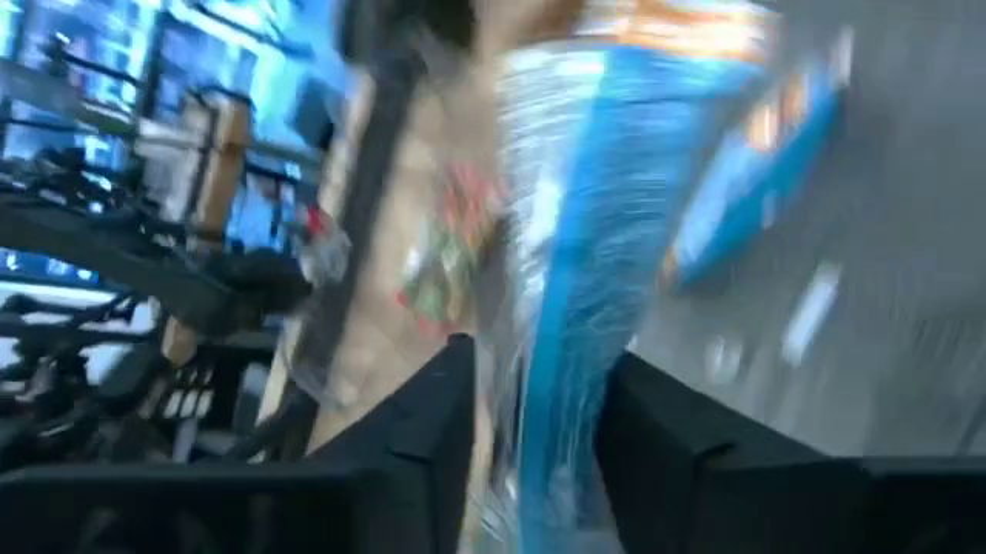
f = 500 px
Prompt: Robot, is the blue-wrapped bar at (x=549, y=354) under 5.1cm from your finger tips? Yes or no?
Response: Yes.

